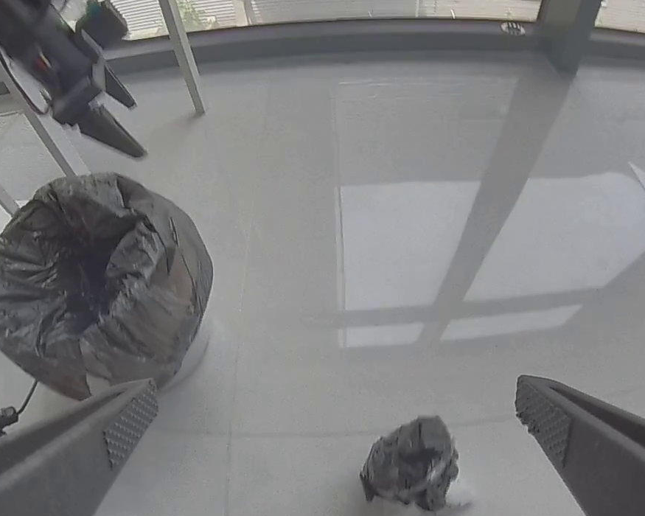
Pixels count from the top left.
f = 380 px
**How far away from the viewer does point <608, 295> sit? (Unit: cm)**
53.2 centimeters

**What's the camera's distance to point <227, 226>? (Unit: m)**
0.663 meters

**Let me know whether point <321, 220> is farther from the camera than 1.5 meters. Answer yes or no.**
no

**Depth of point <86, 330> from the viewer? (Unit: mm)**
315 millimeters

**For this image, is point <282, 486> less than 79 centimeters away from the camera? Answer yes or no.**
yes

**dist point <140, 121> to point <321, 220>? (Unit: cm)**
54.3 centimeters

